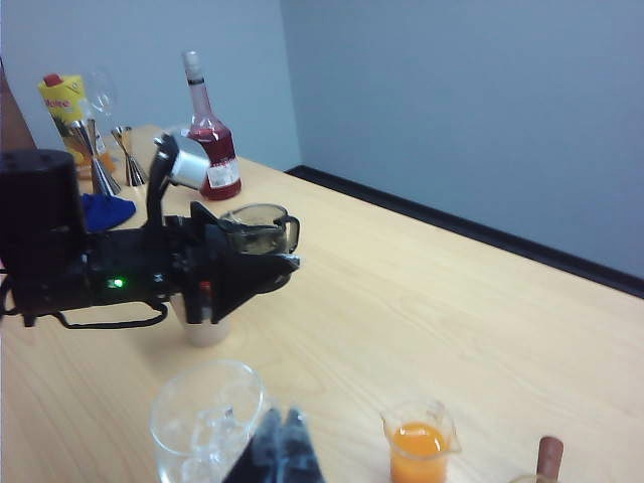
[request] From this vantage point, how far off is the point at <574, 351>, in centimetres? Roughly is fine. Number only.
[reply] 53
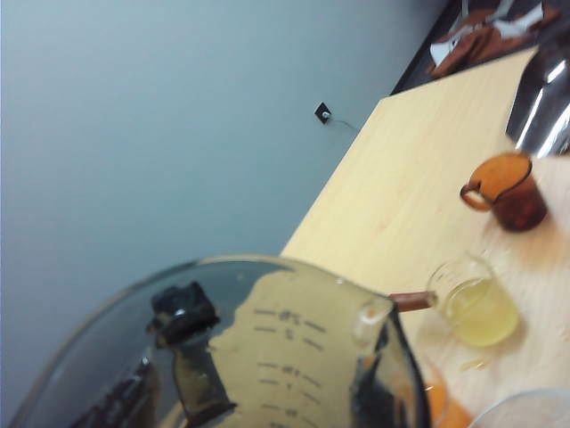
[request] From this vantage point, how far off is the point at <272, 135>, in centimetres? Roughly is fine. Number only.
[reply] 195
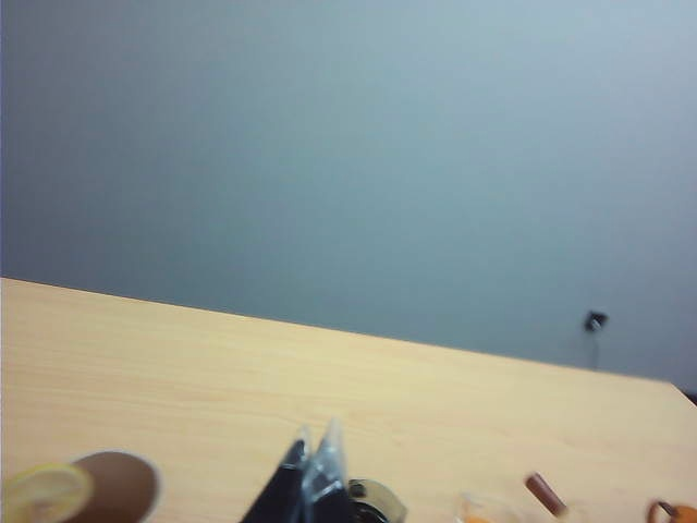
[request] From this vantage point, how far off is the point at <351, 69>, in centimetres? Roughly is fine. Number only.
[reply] 139
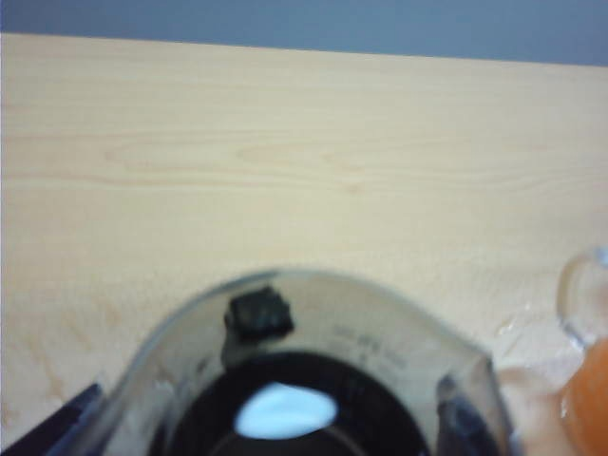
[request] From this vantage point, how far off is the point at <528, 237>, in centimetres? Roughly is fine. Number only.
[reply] 22
